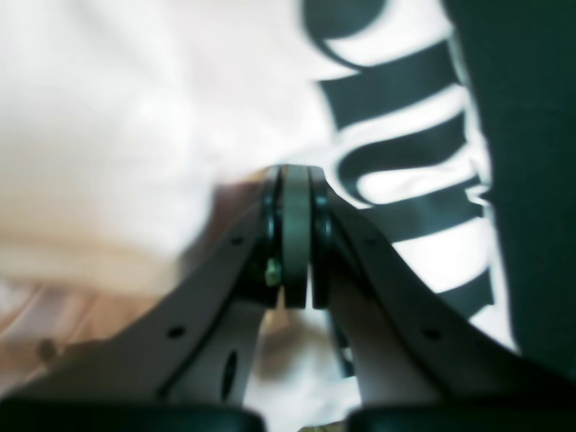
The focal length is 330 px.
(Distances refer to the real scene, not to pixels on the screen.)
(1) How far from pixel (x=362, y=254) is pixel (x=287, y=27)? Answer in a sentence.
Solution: In the real scene, pixel (x=287, y=27) and pixel (x=362, y=254) are separated by 0.089 m, point to point.
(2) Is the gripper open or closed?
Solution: The gripper is closed, or very nearly so, with its fingertips together.
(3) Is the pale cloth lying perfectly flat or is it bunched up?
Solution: The pale cloth is bunched up, with folds and raised parts.
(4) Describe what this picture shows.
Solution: A blurry close-up shows a dark gripper over crumpled white and pale pink fabric with bold black markings, next to a dark surface.
